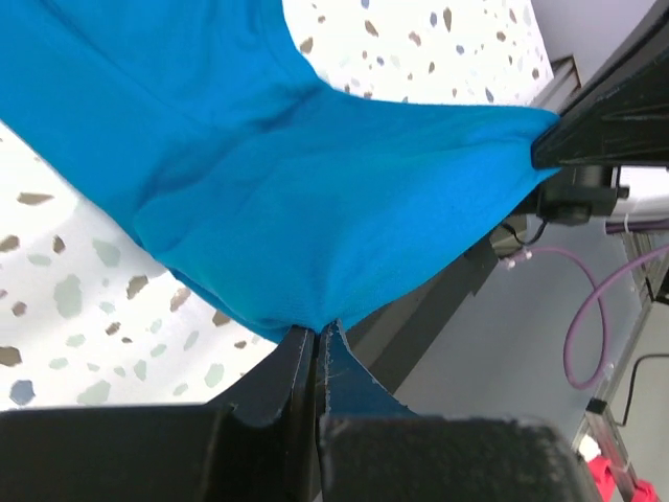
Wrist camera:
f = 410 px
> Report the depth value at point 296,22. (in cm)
35.0 cm
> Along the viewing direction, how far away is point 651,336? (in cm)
83.9 cm
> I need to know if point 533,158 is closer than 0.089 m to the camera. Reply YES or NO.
NO
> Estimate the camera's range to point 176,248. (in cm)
23.3 cm
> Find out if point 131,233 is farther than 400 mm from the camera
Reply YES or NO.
NO
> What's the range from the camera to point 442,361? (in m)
0.477 m
